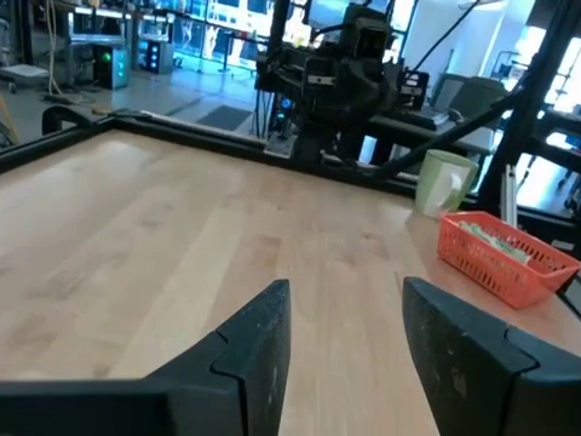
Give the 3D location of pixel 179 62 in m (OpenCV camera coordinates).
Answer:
(-1.232, -1.739, 4.446)

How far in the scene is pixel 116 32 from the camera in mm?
4359

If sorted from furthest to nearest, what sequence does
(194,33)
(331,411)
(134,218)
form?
(194,33) > (134,218) > (331,411)

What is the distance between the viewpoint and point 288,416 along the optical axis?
26.1 centimetres

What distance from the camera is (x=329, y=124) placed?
717 mm

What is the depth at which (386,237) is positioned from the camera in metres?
0.556

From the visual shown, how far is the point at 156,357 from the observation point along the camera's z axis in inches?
11.21

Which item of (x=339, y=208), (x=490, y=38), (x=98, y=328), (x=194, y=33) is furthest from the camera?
(x=194, y=33)

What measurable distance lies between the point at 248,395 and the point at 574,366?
50 mm

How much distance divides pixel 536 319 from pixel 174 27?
4696 mm

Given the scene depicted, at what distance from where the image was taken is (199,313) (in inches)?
13.26

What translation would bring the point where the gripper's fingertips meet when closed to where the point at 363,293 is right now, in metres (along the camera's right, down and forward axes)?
(0.064, 0.061, 0.307)

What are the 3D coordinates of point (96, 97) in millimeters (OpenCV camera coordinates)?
(-2013, -1251, 4157)

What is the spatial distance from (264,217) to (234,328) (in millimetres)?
462

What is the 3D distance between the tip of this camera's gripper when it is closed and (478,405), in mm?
48

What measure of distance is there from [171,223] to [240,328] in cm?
41.5

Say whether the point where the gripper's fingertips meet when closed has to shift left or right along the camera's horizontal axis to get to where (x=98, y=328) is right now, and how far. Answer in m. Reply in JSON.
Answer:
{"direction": "left", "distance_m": 0.159}

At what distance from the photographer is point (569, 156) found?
71.0cm

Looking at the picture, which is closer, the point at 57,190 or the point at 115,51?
the point at 57,190

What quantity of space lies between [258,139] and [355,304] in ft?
1.698

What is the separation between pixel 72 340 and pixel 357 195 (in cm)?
51.4

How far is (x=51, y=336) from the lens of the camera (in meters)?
0.284

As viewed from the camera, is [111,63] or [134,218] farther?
[111,63]

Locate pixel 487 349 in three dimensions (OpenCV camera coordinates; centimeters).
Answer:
(3.3, 2.2, 6.4)

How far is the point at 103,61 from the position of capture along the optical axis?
4.380m

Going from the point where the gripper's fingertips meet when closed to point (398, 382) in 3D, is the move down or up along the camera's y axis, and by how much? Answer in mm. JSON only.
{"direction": "down", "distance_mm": 111}

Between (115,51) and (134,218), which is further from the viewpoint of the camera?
(115,51)
